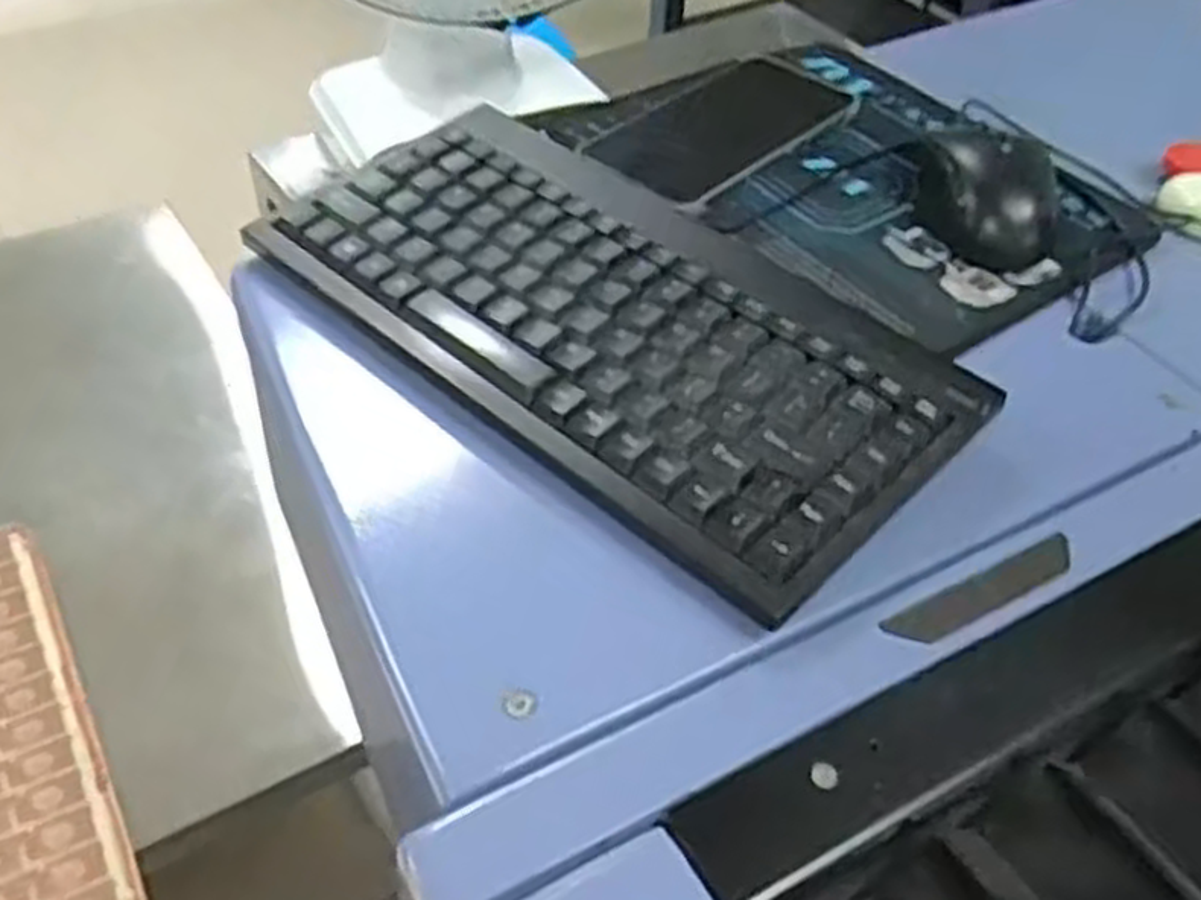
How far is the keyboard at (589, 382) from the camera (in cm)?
46.9
